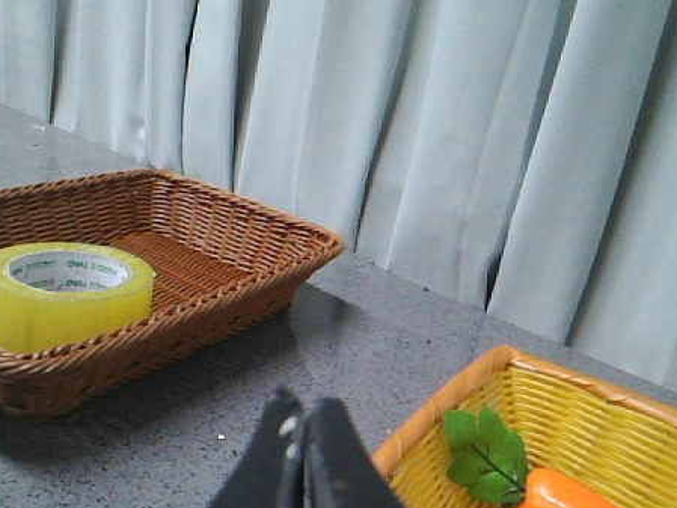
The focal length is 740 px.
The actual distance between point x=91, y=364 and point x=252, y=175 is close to forty-eight centimetres.
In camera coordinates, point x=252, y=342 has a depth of fifty-seven centimetres.
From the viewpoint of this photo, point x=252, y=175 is eighty-six centimetres away.
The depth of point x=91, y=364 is forty-one centimetres.
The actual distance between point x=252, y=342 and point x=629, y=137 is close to thirty-six centimetres.
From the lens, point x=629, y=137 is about sixty-three centimetres away.
